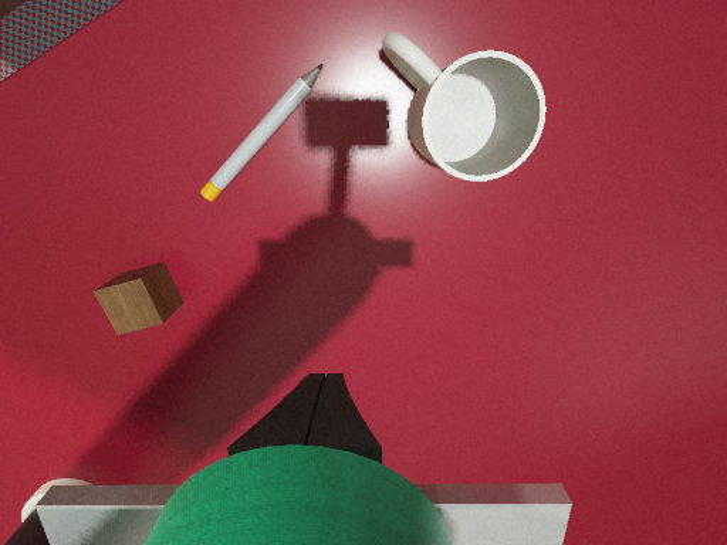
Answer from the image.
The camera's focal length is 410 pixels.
Tell me whether the spot at pixel (206, 259) is closer to the camera than the marker at (260, 134). Yes or no?
Answer: No.
depth from camera for the mug at (470, 109)
Answer: 11.7 inches.
For this image, determine the depth of the block at (139, 298).
Answer: 12.3 inches.
From the camera, how far is the spot at pixel (544, 136)?
Answer: 12.1 inches.
